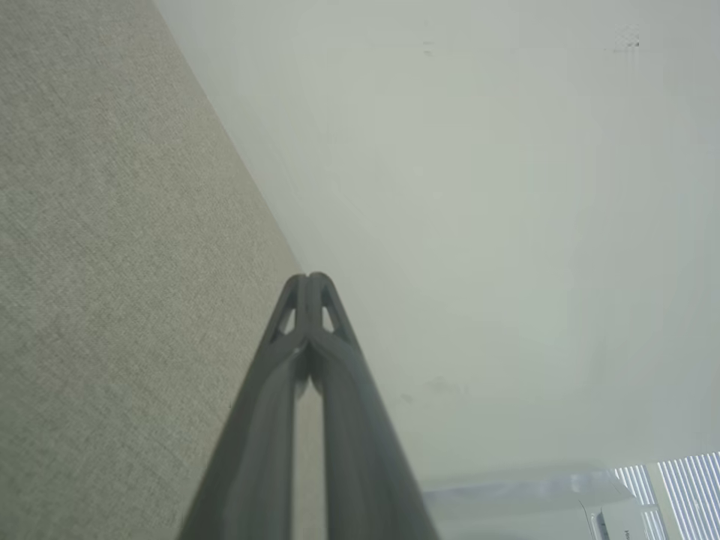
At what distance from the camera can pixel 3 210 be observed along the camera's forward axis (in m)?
0.14

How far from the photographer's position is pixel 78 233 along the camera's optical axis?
16.6cm

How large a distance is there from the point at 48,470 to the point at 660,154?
2.667 feet

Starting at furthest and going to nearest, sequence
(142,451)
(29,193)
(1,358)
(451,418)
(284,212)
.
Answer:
1. (451,418)
2. (284,212)
3. (142,451)
4. (29,193)
5. (1,358)

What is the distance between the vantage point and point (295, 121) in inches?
22.02

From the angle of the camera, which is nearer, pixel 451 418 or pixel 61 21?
pixel 61 21

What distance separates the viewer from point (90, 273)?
0.17m

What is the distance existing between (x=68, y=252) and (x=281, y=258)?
24.3 cm

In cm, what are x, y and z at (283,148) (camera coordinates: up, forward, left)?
(19.8, 58.3, 12.3)

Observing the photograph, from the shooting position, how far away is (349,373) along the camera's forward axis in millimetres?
73

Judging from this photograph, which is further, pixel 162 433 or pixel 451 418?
pixel 451 418

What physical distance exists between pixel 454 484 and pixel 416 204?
0.99m

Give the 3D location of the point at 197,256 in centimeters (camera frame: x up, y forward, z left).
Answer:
(1.0, 25.1, 11.5)

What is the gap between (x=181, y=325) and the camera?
21.8 cm

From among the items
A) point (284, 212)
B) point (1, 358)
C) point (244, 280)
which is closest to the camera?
point (1, 358)

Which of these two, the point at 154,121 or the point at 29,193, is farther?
the point at 154,121

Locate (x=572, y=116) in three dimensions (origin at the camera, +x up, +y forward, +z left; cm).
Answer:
(23.3, 57.1, -32.1)

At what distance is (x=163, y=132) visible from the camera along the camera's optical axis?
0.26 metres

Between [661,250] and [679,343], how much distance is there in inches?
9.94

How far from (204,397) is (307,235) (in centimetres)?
47.7

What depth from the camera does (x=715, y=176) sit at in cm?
63.3

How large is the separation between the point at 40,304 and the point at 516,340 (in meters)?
0.85

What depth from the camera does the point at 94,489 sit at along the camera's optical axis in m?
0.15
